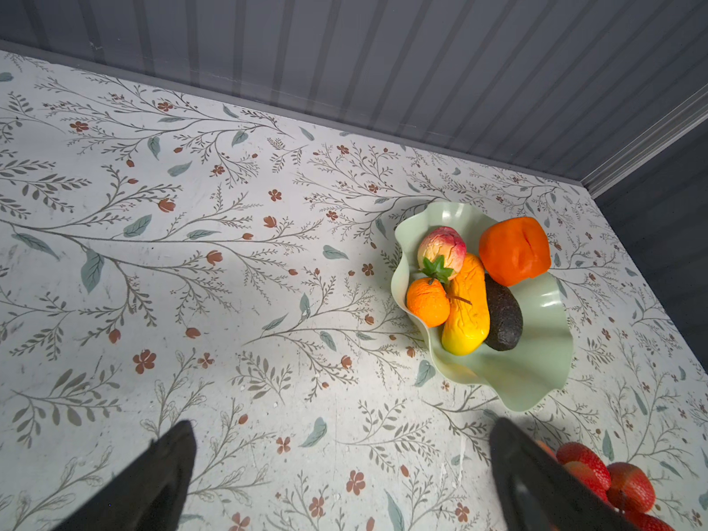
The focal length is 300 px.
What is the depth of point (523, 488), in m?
0.078
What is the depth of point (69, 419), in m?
0.209
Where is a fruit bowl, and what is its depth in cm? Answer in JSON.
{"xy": [525, 371], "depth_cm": 32.3}
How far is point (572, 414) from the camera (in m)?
0.364
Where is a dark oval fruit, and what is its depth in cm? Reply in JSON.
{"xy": [505, 312], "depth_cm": 33.9}
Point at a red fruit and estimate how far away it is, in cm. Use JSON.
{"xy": [629, 493], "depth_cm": 26.1}
